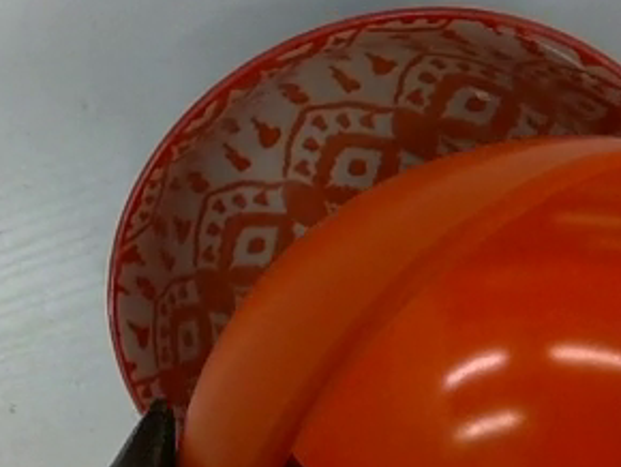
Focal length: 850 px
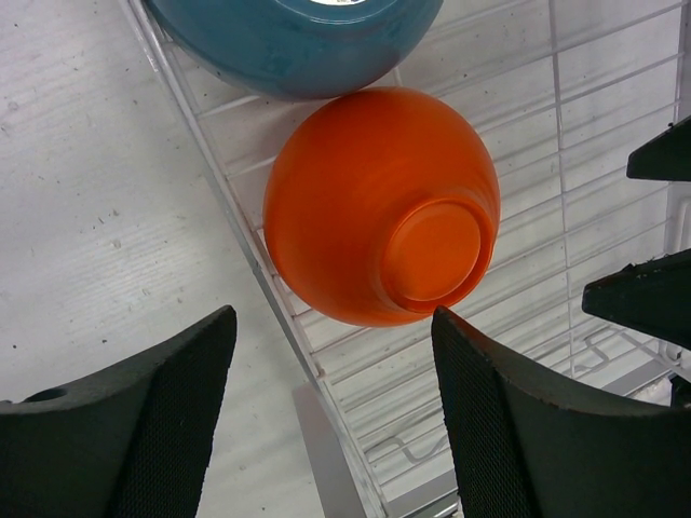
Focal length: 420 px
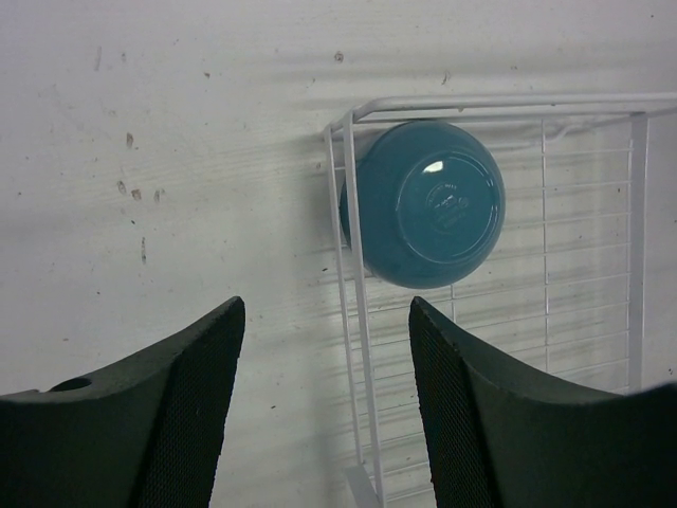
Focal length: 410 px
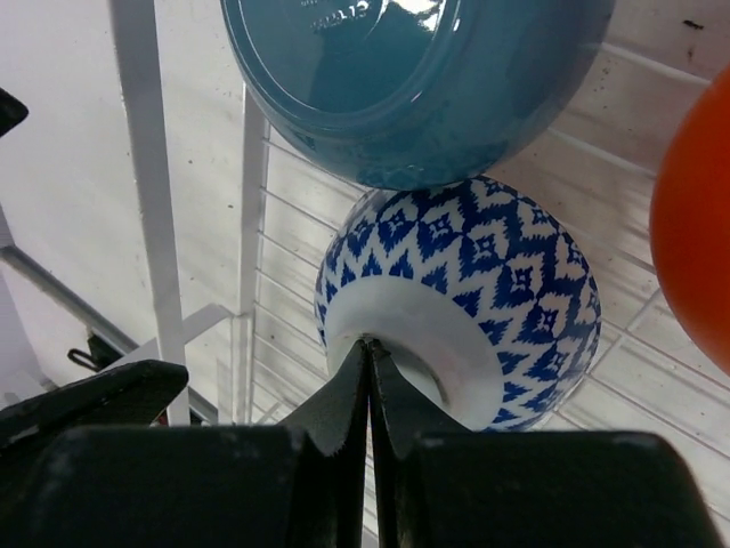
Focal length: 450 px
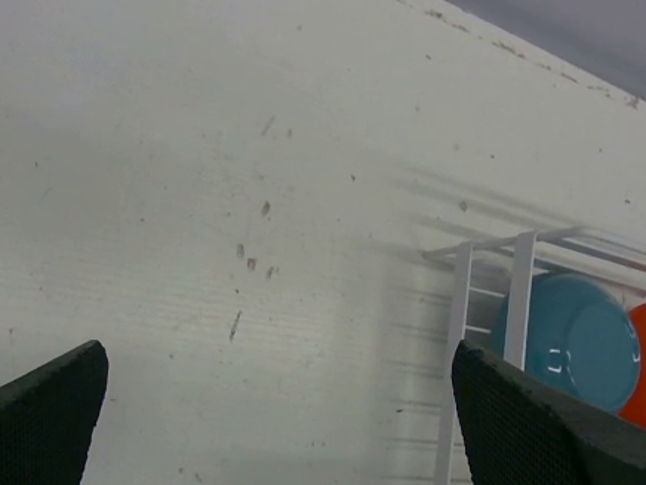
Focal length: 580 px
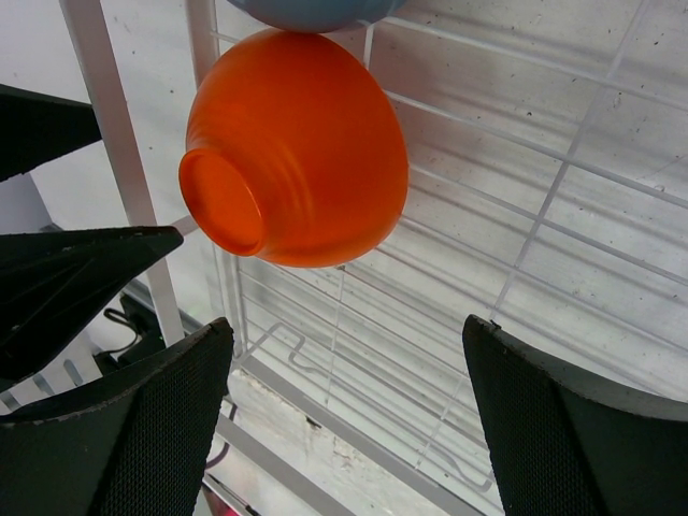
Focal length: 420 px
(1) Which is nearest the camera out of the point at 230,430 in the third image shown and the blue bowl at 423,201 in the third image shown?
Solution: blue bowl at 423,201 in the third image shown
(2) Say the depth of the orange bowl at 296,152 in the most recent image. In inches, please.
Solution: 6.0
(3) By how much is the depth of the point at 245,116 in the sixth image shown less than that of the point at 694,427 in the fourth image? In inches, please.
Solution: 2.4
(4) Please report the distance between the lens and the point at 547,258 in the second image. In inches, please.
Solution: 12.6
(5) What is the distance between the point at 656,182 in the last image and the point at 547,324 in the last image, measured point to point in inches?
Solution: 3.8
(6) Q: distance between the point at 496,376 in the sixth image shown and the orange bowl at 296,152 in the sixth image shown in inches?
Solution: 4.0
